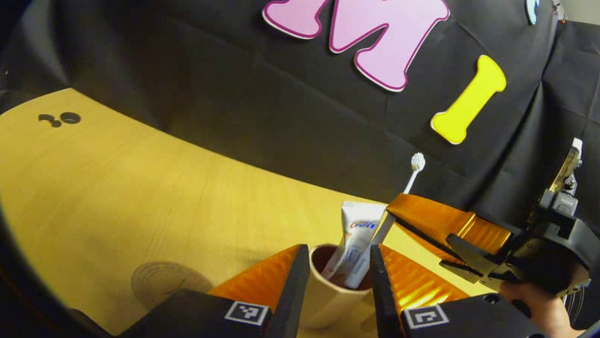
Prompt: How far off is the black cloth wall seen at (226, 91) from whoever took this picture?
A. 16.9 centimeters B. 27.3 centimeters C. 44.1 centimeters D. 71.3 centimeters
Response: C. 44.1 centimeters

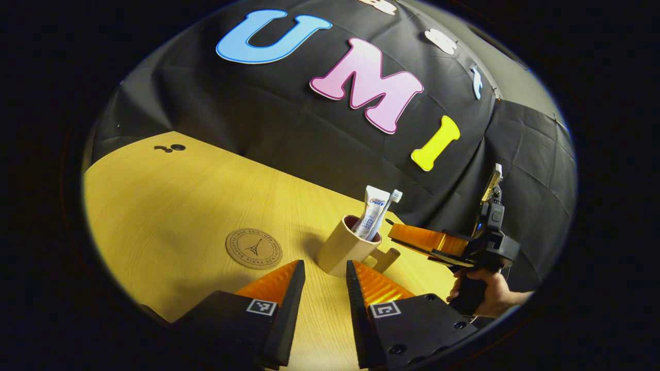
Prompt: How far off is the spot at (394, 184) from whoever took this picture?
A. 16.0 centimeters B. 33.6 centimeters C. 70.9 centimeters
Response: C. 70.9 centimeters

